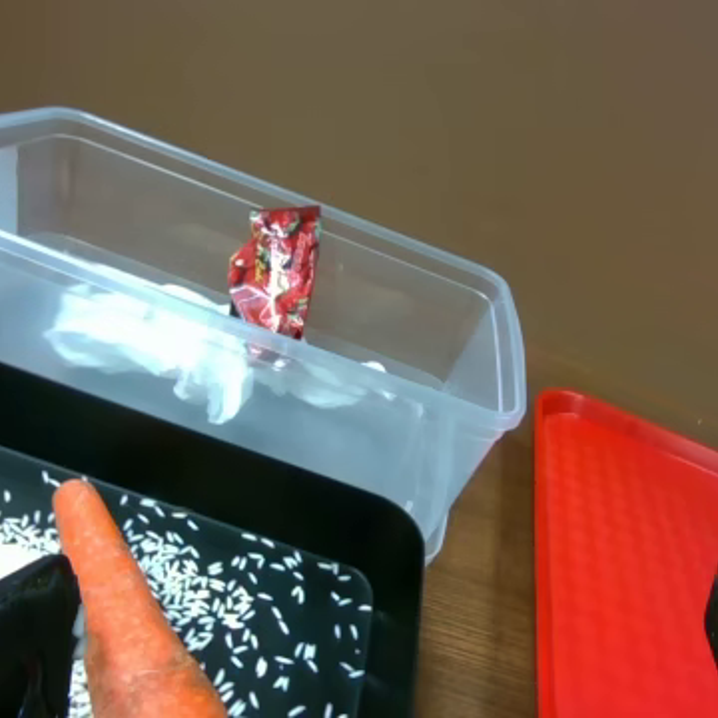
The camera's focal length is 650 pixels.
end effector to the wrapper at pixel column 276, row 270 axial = 0.323 m.
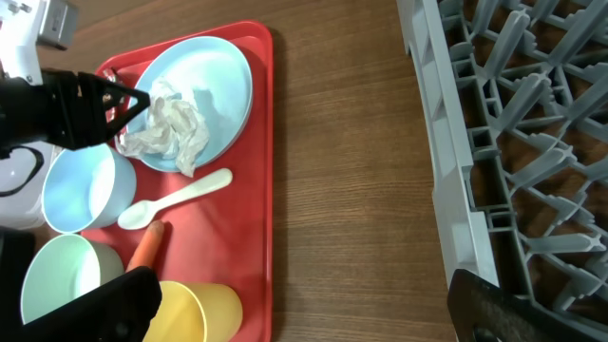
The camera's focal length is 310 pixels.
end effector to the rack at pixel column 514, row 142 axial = 0.190 m.
